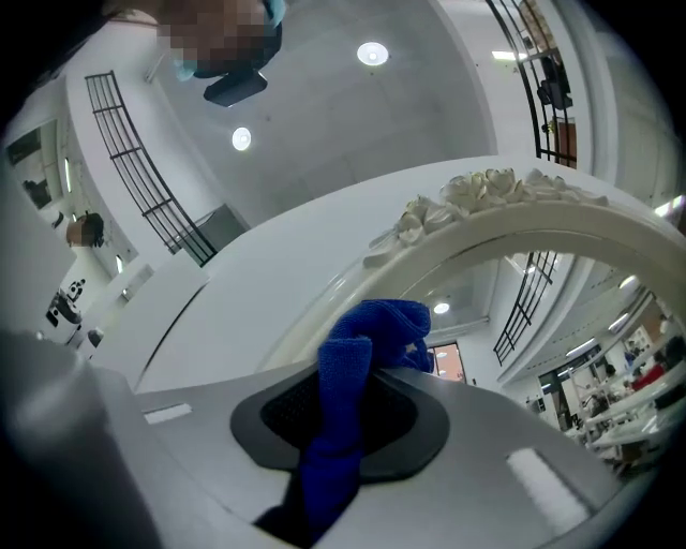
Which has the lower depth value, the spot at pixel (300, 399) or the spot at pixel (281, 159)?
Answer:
The spot at pixel (300, 399).
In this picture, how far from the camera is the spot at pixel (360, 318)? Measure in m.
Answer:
~0.10 meters.
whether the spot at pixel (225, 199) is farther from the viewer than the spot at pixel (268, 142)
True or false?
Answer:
True.
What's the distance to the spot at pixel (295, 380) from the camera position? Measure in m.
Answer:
~0.07 meters.
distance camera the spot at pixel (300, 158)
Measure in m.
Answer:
~2.94 meters.
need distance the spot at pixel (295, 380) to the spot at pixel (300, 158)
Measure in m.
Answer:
~3.97 meters.
